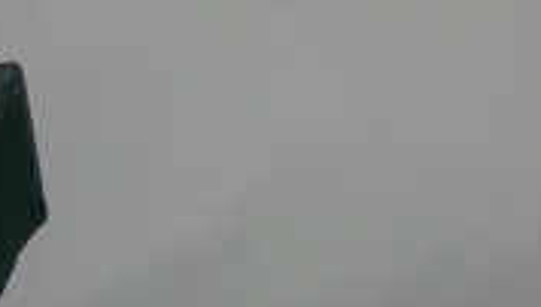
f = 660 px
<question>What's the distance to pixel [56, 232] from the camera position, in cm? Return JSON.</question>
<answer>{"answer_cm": 19.3}</answer>
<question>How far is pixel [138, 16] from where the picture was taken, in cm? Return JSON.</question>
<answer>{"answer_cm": 26.6}</answer>
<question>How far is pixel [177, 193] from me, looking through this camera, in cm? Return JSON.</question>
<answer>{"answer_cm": 19.8}</answer>
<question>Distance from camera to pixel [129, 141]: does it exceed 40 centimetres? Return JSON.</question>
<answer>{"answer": false}</answer>
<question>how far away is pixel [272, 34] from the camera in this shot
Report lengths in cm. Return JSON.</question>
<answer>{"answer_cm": 24.7}</answer>
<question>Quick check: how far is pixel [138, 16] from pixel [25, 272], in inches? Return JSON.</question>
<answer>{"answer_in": 4.7}</answer>
